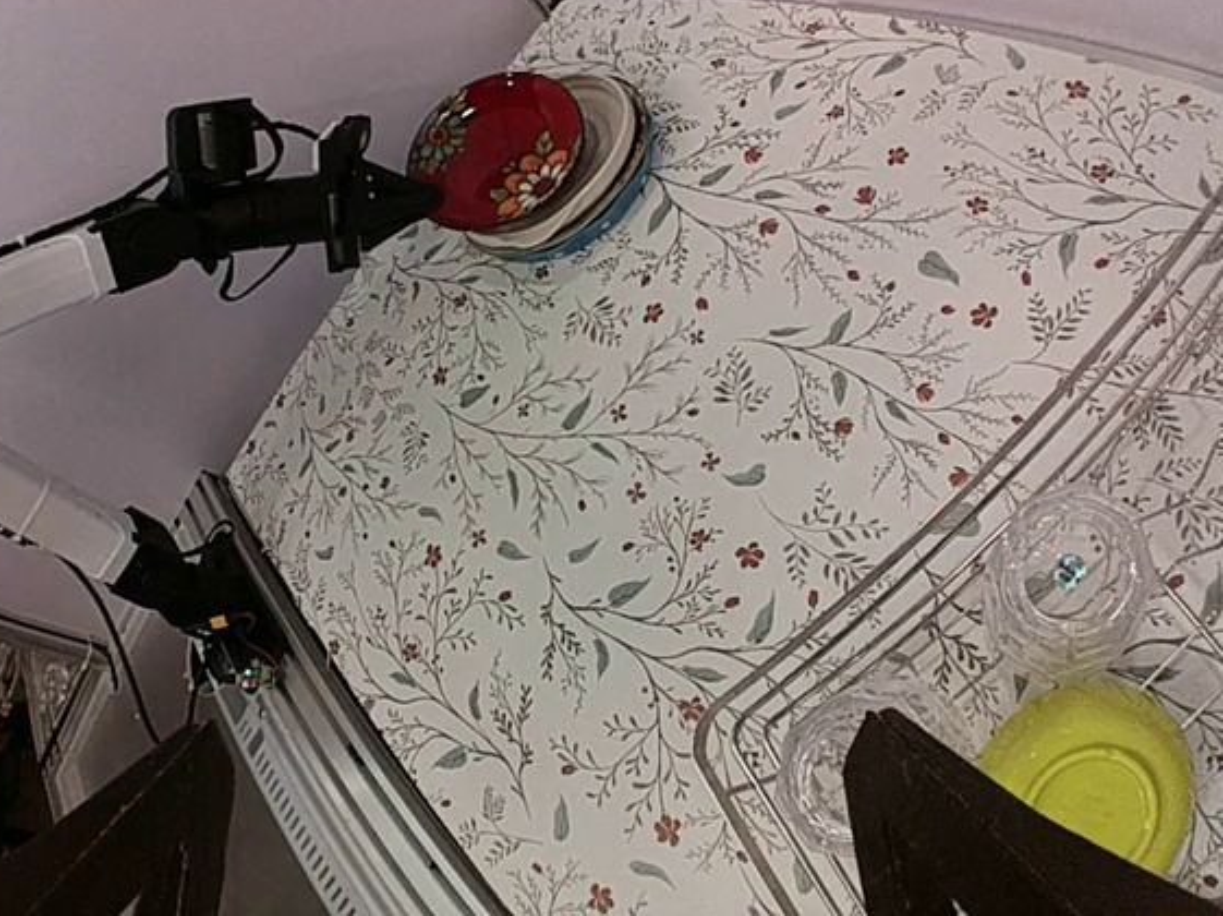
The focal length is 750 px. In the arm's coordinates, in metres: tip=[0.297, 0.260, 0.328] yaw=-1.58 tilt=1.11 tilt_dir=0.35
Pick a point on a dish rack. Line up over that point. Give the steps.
Dish rack: at (1128, 426)
Going straight down, the gripper lands at: (900, 753)
Gap right in the picture ≈ 0.162 m
Gap up in the picture ≈ 0.133 m
Picture right, in the arm's axes = (cos(yaw), sin(yaw)) = (cos(-1.58), sin(-1.58)) = (-0.009, -1.000)
Picture up, in the arm's axes = (-sin(yaw), cos(yaw)) = (1.000, -0.009)
Move = gap right × picture right + gap up × picture up = 0.162 × (-0.009, -1.000) + 0.133 × (1.000, -0.009) = (0.132, -0.163) m
Goal = tip + move = (0.297, 0.260) + (0.132, -0.163) = (0.429, 0.097) m
Length of the move = √(0.132² + (-0.163)²) = 0.210 m
Already lined up (within 0.02 m)? 0.210 ≥ 0.02, so no
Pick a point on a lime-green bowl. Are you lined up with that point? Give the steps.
Lime-green bowl: at (1088, 753)
Going straight down, the gripper lands at: (900, 753)
Gap right in the picture ≈ 0.091 m
Gap up in the picture ≈ -0.019 m
Picture right, in the arm's axes = (cos(yaw), sin(yaw)) = (cos(-1.58), sin(-1.58)) = (-0.009, -1.000)
Picture up, in the arm's axes = (-sin(yaw), cos(yaw)) = (1.000, -0.009)
Move = gap right × picture right + gap up × picture up = 0.091 × (-0.009, -1.000) + (-0.019) × (1.000, -0.009) = (-0.020, -0.091) m
Goal = tip + move = (0.297, 0.260) + (-0.020, -0.091) = (0.277, 0.169) m
Length of the move = √((-0.020)² + (-0.091)²) = 0.093 m
Lined up (within 0.02 m)? 0.093 ≥ 0.02, so no
